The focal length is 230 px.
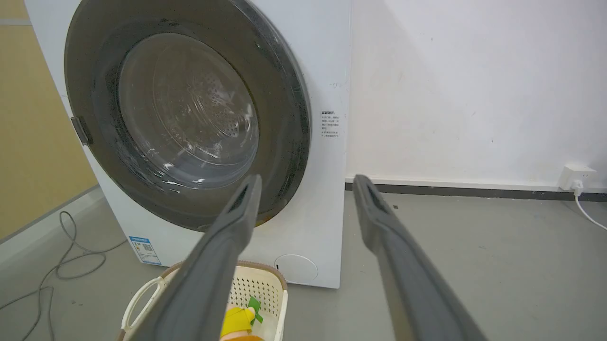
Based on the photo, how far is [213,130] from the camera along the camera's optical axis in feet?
1.654

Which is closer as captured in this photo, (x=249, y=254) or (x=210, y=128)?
(x=210, y=128)

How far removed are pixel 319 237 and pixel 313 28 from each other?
412 millimetres

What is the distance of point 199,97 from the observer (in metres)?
0.471

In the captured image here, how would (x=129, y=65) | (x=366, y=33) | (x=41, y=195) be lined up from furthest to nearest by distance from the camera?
(x=41, y=195)
(x=366, y=33)
(x=129, y=65)

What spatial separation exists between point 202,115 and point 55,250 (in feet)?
2.899

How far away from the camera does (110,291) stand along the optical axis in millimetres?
662

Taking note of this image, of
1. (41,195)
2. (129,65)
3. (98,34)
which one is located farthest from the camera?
(41,195)

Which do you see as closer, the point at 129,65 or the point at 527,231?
the point at 129,65

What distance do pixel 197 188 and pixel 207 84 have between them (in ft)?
0.729

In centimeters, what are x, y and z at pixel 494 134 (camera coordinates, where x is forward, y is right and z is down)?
(83.8, 71.5, -13.4)

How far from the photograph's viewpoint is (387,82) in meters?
0.813

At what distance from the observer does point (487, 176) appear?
917 millimetres

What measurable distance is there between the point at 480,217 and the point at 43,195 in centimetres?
170.9

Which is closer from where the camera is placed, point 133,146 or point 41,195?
point 133,146

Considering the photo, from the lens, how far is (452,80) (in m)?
0.778

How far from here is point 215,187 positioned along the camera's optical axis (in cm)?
50.8

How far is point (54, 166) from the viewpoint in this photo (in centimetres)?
90.9

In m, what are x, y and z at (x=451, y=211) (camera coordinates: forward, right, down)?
(0.900, 0.587, 0.162)

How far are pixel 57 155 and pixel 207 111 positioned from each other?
0.923 meters

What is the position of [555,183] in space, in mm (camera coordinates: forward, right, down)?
(885, 1024, 55)

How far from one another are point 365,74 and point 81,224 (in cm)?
129.3

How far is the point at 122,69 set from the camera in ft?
1.410
